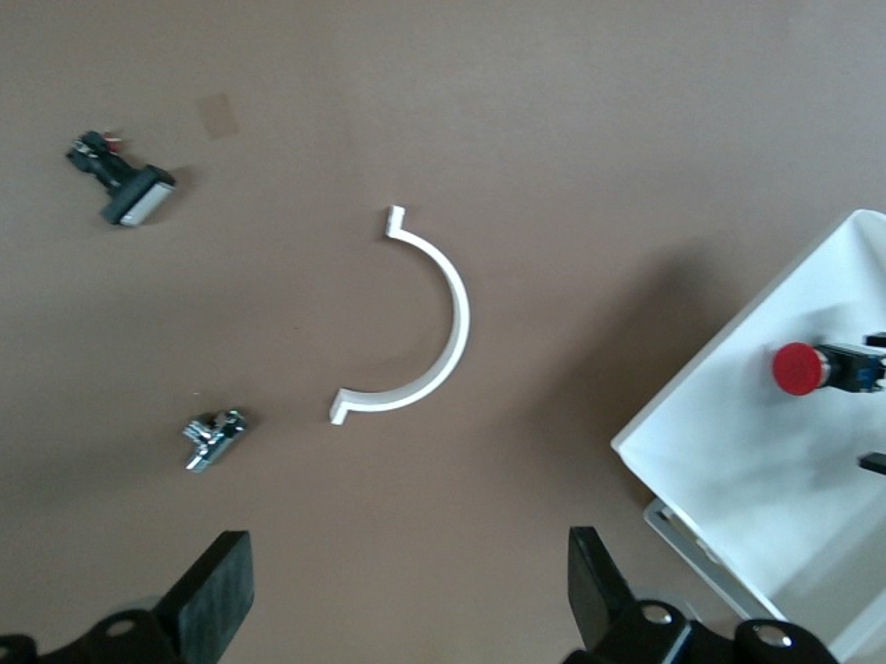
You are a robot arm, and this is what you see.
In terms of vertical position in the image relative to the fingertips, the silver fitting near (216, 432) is further up.
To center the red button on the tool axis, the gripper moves 264 millimeters to the right and 23 millimeters up.
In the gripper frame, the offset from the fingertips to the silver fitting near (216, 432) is 181 millimeters to the left, 40 millimeters down and 275 millimeters forward.
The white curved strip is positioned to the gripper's left.
